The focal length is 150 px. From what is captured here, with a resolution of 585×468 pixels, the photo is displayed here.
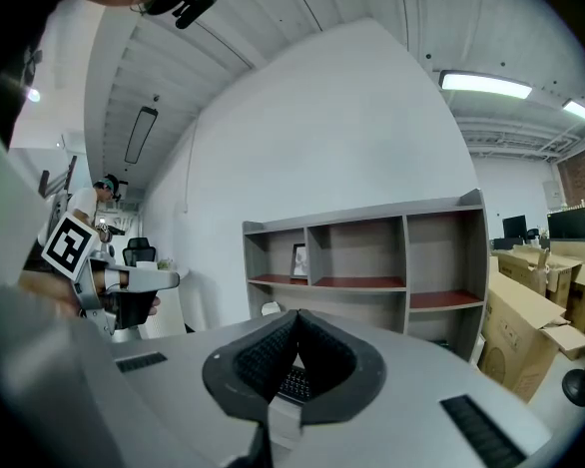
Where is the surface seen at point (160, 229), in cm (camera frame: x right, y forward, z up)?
(-201.2, 187.9, 7.9)

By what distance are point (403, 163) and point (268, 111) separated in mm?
874

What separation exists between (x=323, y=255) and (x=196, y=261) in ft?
3.77

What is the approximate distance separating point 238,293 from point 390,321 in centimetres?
84.5

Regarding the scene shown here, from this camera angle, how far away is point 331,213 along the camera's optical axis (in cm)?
59.9

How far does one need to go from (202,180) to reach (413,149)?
1.48 meters

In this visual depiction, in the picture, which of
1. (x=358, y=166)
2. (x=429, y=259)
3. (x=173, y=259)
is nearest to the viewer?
(x=429, y=259)

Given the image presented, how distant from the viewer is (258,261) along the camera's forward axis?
0.72 m

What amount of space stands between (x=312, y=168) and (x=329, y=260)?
42.5 cm

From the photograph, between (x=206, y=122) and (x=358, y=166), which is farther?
(x=206, y=122)

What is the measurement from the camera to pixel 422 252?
42.3 cm

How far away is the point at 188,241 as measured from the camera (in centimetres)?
128.5

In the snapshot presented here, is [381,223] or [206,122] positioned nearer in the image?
[381,223]

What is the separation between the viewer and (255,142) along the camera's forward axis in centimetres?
86.6

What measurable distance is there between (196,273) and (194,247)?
23.2 centimetres

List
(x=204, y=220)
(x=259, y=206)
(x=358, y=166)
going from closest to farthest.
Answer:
(x=358, y=166), (x=259, y=206), (x=204, y=220)

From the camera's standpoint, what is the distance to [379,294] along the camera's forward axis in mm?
495

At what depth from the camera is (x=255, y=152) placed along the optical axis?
858mm

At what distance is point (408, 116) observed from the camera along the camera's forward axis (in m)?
0.44

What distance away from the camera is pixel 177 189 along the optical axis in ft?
5.03

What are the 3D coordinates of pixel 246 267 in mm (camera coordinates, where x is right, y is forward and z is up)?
(-211, 661, -154)

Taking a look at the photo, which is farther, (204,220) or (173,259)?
(173,259)

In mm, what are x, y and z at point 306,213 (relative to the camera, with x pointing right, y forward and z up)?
(65, 671, 95)
